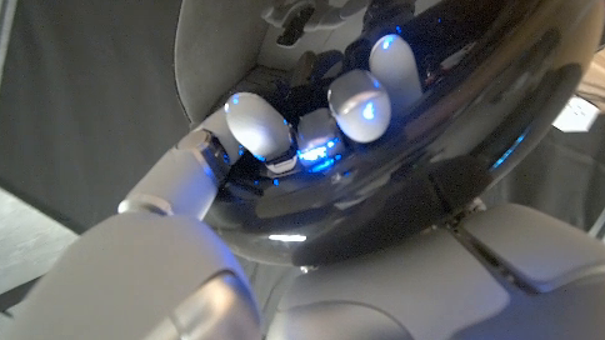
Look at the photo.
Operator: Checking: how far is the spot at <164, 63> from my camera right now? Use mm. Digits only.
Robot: 730
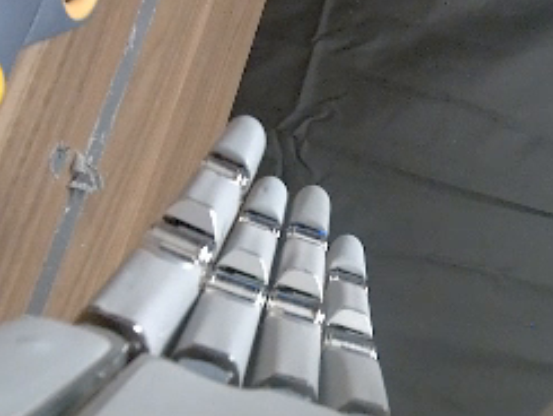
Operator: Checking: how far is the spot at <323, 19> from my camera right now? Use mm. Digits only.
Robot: 653
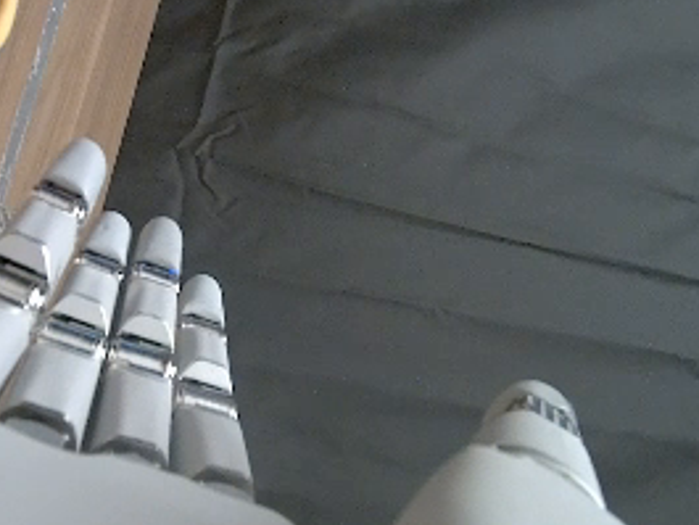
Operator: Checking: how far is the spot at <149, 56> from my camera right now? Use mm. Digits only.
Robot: 603
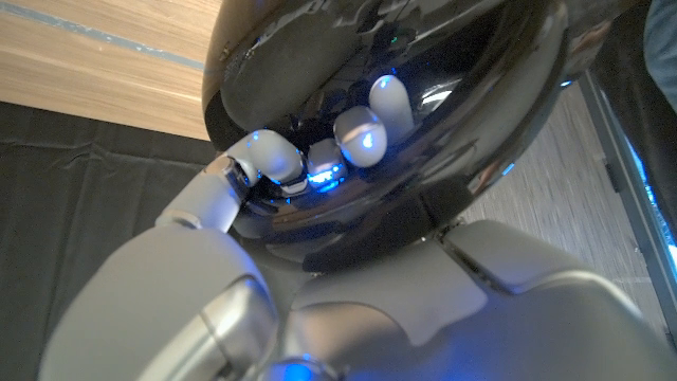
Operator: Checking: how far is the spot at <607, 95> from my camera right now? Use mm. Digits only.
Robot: 1092
